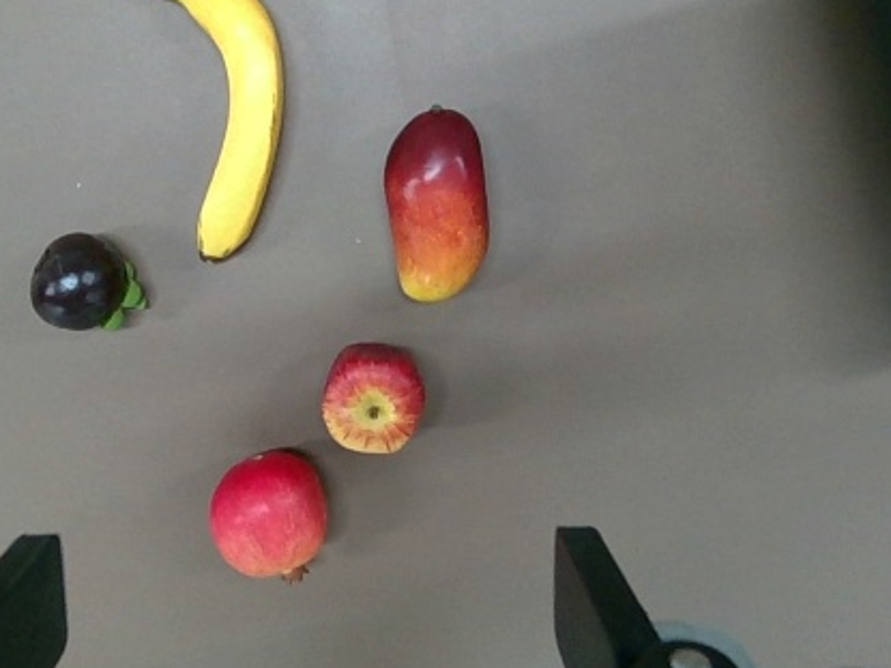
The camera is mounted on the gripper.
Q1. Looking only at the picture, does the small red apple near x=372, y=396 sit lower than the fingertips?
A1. no

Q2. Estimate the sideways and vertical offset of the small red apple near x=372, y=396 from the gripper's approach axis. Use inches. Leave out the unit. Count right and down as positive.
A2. [0.5, 2.7]

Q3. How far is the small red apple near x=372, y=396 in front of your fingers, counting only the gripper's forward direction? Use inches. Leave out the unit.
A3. 13.7

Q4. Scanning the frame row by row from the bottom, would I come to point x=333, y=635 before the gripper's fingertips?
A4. yes

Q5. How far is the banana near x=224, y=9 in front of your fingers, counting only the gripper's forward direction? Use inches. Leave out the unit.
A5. 14.6

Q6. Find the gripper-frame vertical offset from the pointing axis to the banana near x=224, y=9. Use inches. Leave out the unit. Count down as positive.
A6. -6.7

